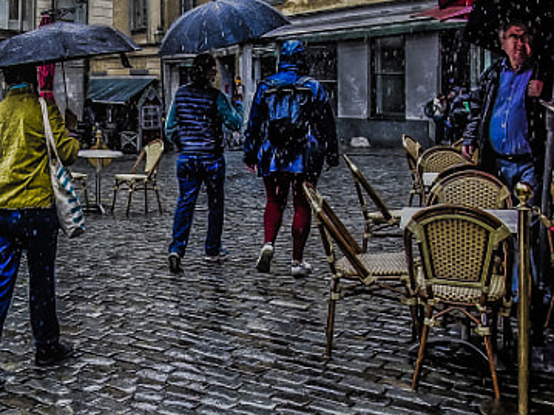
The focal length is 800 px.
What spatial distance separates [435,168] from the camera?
10135mm

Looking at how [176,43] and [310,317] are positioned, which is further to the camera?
[176,43]

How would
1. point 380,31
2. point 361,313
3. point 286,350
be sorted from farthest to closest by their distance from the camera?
1. point 380,31
2. point 361,313
3. point 286,350

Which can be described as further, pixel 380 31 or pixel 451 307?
pixel 380 31

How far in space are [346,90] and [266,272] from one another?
19.9m

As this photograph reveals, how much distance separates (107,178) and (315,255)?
9600mm

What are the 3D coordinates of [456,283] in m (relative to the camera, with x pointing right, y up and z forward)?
(1.01, -0.45, 5.16)

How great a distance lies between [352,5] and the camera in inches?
1053

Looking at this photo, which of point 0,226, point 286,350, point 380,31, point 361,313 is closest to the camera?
point 0,226

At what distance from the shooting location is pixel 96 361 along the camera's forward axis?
5.24 meters

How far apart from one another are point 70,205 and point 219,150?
154 inches

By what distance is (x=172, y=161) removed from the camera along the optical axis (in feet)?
74.2

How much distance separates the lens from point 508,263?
5.19m

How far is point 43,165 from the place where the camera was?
4774mm

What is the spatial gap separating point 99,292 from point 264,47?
79.2 feet

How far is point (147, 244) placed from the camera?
32.2 ft

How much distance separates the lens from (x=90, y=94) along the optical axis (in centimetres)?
2758

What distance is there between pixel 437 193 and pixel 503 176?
54cm

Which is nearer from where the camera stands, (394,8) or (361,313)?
(361,313)

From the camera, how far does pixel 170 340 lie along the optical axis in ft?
19.2

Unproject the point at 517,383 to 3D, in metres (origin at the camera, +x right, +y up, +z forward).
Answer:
(1.39, -1.06, 5.34)

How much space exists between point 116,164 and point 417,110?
370 inches

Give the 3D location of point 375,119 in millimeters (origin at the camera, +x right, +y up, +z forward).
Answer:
(2969, 2837, 27116)
